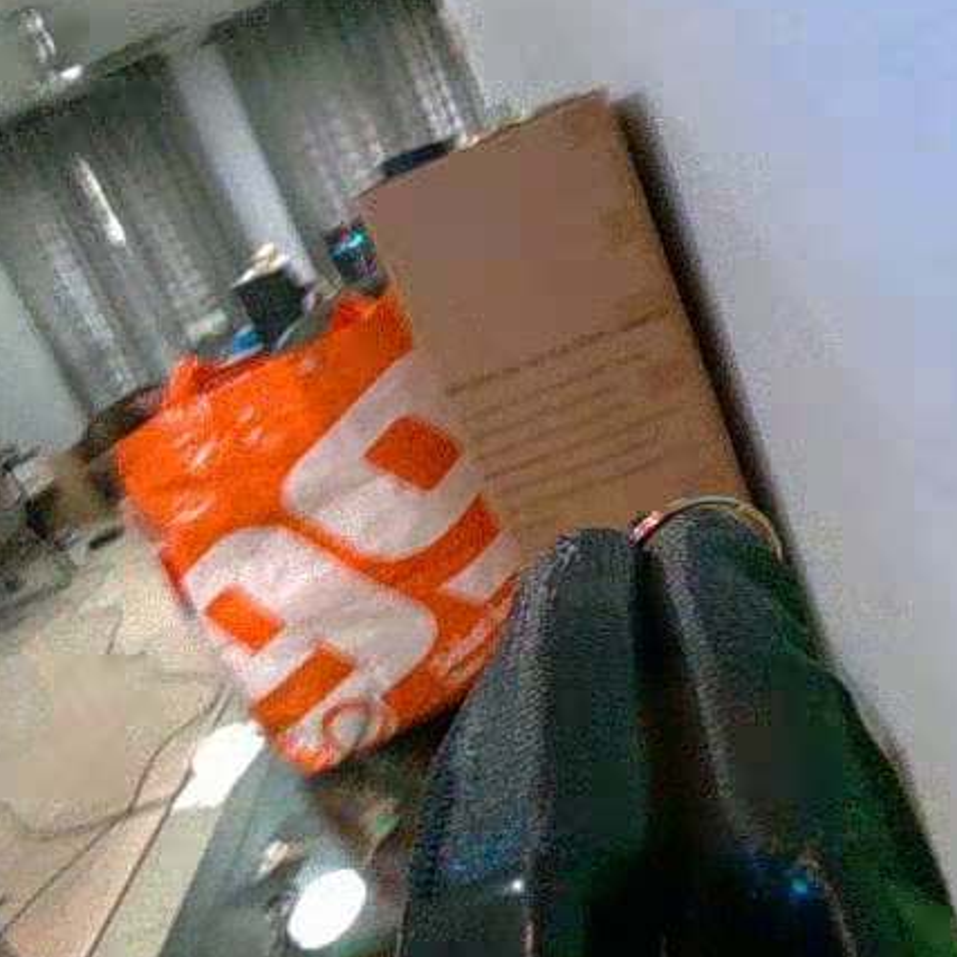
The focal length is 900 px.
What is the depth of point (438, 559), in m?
0.679
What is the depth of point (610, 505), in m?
0.581
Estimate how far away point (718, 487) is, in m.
0.567
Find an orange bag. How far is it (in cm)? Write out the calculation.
Position in the image: (303, 480)
Edges: (243, 363), (427, 713)
Size in pixels = sqrt((427 - 243)^2 + (713 - 363)^2) = 395 px
Actual size ≈ 30.0 cm
Depth = focal length * actual size / size in pixels = 900 * 30.0 / 395 = 68.4 cm
